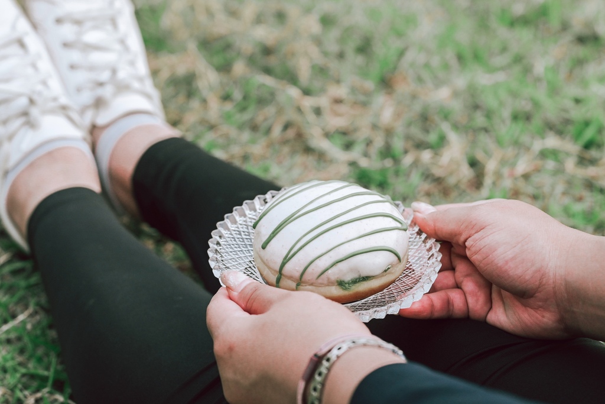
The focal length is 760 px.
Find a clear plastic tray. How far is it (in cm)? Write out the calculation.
Pixel: (364, 309)
Endpoints: (211, 236), (433, 280)
Size in pixels = sqrt((433 - 211)**2 + (280 - 236)**2) = 226 px
True size ~ 14.3 cm
Distance = focal length * true size / size in pixels = 760 * 14.3 / 226 = 48.1 cm
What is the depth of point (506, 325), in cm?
47.9
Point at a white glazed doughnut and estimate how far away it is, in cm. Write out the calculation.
Pixel: (331, 241)
Endpoints: (254, 236), (407, 245)
Size in pixels = sqrt((407 - 254)**2 + (245 - 236)**2) = 153 px
True size ~ 9.1 cm
Distance = focal length * true size / size in pixels = 760 * 9.1 / 153 = 45.2 cm
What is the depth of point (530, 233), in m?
0.47
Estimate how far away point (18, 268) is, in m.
0.66
